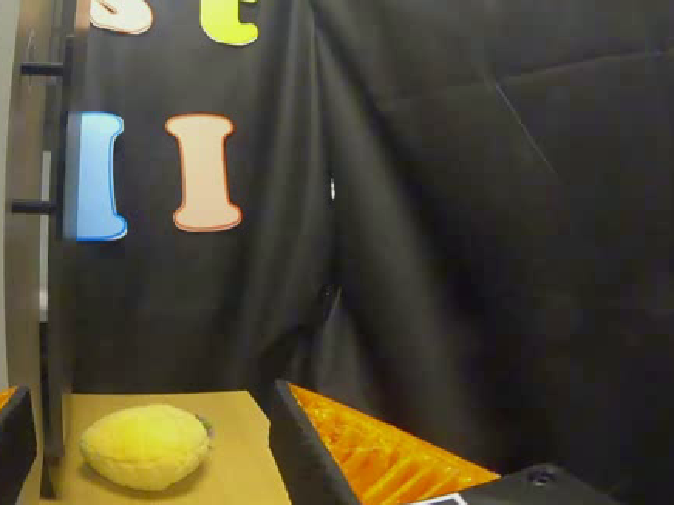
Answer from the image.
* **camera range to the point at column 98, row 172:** 0.888 m
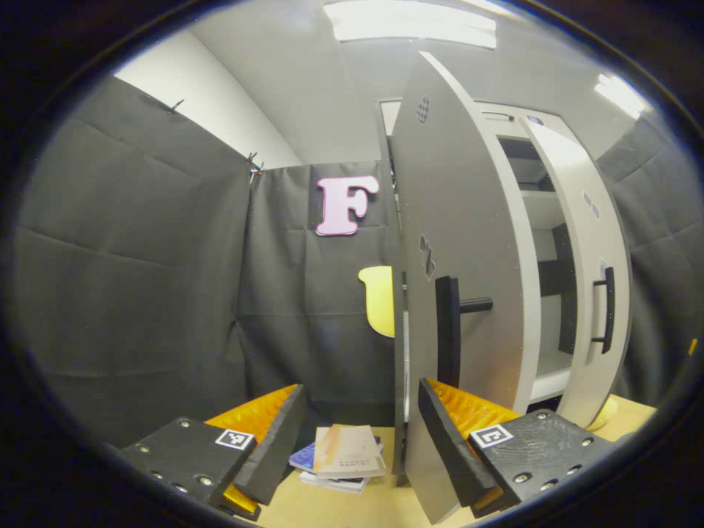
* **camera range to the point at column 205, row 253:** 0.763 m
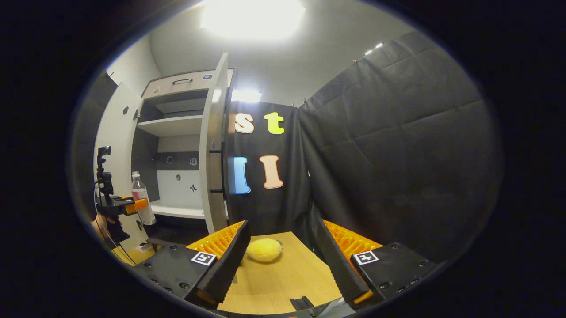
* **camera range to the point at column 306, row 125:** 1.286 m
